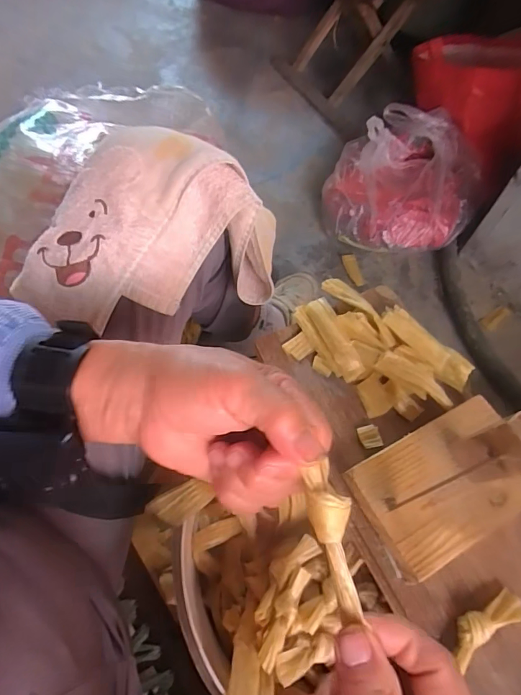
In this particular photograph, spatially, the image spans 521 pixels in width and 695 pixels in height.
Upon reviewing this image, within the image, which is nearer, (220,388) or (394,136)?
(220,388)

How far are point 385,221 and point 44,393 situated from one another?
29.98 inches

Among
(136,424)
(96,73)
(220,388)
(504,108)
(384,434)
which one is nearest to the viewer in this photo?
(220,388)

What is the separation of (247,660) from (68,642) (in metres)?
0.14

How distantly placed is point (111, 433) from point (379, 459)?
214mm

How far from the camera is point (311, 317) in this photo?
41.6 cm

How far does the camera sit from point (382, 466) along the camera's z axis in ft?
1.14

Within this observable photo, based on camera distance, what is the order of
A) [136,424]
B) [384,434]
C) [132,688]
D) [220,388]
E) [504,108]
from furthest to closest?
[504,108], [384,434], [132,688], [136,424], [220,388]

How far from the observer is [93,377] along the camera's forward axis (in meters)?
0.24

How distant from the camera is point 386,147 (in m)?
0.91

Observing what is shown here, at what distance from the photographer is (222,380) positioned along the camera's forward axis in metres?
0.21

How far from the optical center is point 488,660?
31.2 cm

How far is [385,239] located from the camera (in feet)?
2.79

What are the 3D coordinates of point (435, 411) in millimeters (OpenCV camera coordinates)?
(156, 57, 384)

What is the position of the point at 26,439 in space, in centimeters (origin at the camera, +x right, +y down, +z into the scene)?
(-12.4, 4.9, 22.9)

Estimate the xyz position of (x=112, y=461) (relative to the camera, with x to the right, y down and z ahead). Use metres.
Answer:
(-0.123, 0.095, 0.359)

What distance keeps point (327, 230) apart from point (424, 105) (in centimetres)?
34.0

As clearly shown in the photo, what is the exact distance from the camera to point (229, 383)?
207mm

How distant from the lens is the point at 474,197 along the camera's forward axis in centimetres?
90.7

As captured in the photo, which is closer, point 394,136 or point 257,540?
point 257,540

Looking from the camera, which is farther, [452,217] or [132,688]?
[452,217]

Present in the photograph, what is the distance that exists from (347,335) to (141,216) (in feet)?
0.68

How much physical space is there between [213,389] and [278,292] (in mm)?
534
